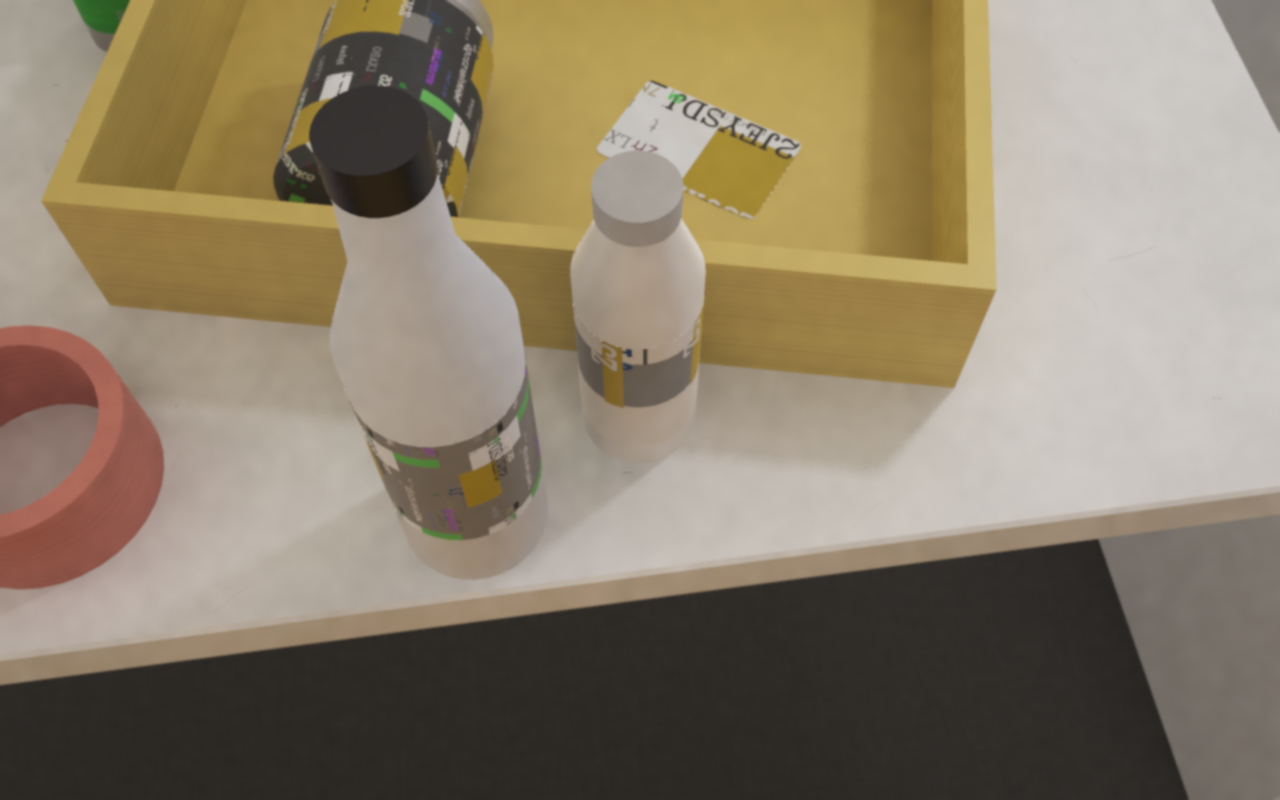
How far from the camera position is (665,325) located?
43.9cm

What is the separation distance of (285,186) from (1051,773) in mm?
1167

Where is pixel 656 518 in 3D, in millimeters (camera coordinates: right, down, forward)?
(7, 49, 515)

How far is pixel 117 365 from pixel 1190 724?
3.951 ft

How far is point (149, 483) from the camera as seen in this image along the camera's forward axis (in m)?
0.512

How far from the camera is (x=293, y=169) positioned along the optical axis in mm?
521

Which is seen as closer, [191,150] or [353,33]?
[353,33]

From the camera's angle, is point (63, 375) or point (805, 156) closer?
point (63, 375)

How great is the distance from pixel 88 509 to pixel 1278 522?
1030mm

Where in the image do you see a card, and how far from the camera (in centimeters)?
(704, 147), 60.9 centimeters

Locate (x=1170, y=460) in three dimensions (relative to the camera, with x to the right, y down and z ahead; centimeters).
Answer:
(22.4, 2.5, 52.8)

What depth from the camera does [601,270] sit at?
426 millimetres

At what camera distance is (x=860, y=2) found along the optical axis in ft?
2.160

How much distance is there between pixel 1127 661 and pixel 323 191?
1.222m

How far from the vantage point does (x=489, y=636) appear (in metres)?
1.470

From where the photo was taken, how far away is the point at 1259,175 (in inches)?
23.77

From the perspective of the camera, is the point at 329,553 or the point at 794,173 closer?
the point at 329,553

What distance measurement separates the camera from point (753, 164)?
1.979ft
